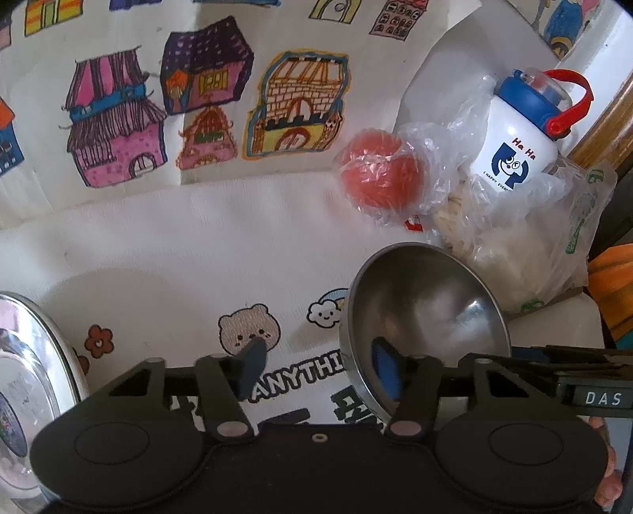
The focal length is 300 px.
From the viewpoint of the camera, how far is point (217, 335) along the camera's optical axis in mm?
171

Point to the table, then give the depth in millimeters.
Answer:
(178,253), 189 millimeters

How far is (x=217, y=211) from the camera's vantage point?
21.6 centimetres

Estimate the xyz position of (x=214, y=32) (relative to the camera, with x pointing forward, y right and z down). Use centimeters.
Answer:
(12.5, -6.3, -14.3)

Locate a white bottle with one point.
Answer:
(518,146)

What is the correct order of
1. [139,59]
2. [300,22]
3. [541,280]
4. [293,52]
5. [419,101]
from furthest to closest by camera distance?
[419,101] → [541,280] → [293,52] → [300,22] → [139,59]

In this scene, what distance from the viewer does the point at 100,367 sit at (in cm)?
13.5

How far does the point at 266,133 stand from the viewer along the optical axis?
0.695 ft

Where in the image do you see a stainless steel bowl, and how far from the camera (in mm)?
(425, 312), 194 mm

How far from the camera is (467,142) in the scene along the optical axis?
0.793 feet

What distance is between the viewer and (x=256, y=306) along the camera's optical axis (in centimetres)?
18.9

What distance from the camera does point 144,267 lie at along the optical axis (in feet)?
0.578

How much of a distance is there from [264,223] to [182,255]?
6.8cm

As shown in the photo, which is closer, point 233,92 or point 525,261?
point 233,92

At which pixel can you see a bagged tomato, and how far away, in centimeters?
(378,178), 21.7 centimeters

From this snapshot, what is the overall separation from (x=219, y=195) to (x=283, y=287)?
9.5 cm

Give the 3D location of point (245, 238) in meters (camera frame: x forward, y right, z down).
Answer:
(0.212, -0.054, -0.025)

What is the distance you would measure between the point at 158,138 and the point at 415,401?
218 mm

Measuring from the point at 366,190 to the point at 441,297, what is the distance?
0.332 feet

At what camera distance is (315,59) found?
0.567ft

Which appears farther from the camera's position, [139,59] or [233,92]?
[233,92]

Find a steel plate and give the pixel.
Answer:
[28, 380]
